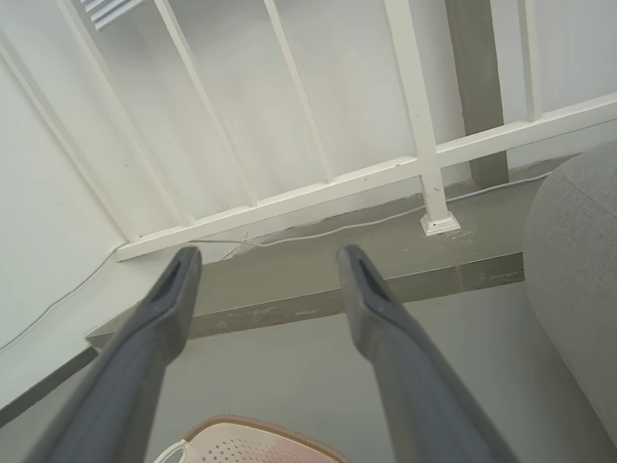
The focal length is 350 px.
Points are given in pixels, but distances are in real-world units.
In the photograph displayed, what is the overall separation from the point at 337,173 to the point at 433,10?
1.446 feet

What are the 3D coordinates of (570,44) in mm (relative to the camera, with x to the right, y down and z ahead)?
(548, -393, 778)

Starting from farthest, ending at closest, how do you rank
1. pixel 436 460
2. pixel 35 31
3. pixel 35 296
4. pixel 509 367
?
pixel 35 296 > pixel 35 31 > pixel 509 367 > pixel 436 460

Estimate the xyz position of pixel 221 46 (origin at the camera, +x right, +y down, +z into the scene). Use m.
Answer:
(-0.223, -0.479, 0.864)

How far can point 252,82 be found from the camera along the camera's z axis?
909mm

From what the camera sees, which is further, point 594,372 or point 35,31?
point 35,31

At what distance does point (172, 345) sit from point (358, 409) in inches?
23.21

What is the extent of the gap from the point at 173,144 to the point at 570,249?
938 millimetres

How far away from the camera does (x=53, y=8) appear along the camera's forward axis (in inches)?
28.18

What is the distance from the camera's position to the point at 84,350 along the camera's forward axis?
0.930 metres

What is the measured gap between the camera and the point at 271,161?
1.021 m

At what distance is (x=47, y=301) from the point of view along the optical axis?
2.754ft

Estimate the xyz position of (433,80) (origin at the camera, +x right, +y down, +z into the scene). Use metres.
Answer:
(0.311, -0.378, 0.909)

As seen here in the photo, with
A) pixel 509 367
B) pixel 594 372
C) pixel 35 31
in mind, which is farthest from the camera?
pixel 35 31

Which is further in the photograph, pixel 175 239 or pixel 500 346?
pixel 175 239

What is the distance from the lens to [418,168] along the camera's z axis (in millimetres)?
749

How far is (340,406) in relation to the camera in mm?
608

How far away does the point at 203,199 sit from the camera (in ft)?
3.539

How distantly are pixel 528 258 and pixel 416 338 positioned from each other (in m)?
0.514

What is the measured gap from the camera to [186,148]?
99.4cm

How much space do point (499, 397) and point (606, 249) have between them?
30.2 cm

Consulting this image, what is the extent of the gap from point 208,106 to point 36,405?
3.084 ft
